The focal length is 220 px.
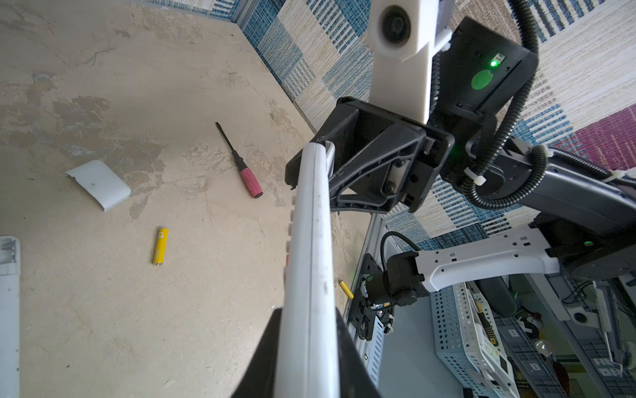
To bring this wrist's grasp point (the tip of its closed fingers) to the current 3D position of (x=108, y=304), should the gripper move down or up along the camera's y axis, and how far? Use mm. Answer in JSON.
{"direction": "down", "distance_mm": 59}

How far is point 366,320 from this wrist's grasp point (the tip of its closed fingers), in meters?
0.458

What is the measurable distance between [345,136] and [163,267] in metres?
0.267

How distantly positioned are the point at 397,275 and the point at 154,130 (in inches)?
19.82

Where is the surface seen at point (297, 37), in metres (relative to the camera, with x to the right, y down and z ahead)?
(-0.022, -0.430, 0.663)

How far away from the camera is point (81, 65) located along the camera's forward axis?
0.314 metres

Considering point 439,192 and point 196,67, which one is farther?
point 439,192

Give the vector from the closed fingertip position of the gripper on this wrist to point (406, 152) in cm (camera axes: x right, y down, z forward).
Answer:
(7.2, -7.7, 6.1)

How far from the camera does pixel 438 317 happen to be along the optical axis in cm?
70.0

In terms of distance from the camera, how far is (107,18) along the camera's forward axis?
376 mm

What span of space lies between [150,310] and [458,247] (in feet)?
1.611

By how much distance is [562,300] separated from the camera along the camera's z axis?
62.2 centimetres

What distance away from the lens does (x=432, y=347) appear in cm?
64.3

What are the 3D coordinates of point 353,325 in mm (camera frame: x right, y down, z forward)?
(102, 261, 465)

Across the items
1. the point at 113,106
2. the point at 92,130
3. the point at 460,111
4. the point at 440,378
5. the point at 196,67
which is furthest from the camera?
the point at 440,378

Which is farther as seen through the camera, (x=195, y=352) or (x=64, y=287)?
(x=195, y=352)

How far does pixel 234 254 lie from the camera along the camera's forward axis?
0.351 m

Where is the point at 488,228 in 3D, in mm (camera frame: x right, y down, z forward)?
(548, 100, 661)

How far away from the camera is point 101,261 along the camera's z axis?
0.790 feet

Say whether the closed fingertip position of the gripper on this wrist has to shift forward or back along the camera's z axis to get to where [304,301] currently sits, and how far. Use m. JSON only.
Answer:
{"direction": "back", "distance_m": 0.030}

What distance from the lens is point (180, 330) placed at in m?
0.263

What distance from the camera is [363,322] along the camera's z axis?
0.471 m

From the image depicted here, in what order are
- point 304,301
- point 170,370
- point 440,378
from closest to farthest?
point 304,301
point 170,370
point 440,378

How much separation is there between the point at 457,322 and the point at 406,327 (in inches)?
7.05

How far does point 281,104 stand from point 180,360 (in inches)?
22.80

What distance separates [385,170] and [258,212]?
0.300 metres

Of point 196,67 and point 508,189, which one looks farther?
point 196,67
